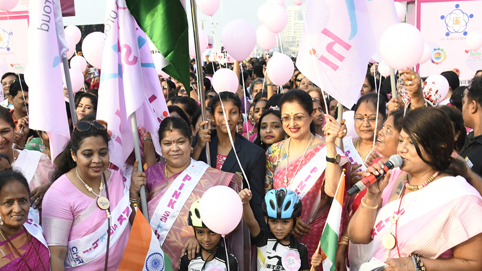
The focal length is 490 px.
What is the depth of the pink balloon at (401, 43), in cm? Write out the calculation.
Edge pixels: (400, 22), (400, 69)
Actual span ≈ 27.5 cm
Span in the image = 69 - 22 = 47 px
Depth = focal length × actual span / span in the image = 490 × 27.5 / 47 = 286.7 cm
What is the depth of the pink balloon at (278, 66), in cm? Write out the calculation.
Edge pixels: (279, 52), (279, 85)
Actual span ≈ 35.3 cm
Span in the image = 85 - 52 = 33 px
Depth = focal length × actual span / span in the image = 490 × 35.3 / 33 = 524.2 cm
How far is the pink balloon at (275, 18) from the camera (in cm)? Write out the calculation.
Edge pixels: (275, 4), (275, 33)
Actual span ≈ 35.4 cm
Span in the image = 33 - 4 = 29 px
Depth = focal length × actual span / span in the image = 490 × 35.4 / 29 = 598.1 cm
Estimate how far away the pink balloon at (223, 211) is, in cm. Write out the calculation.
Edge pixels: (223, 185), (223, 237)
Actual span ≈ 27.2 cm
Span in the image = 237 - 185 = 52 px
Depth = focal length × actual span / span in the image = 490 × 27.2 / 52 = 256.3 cm
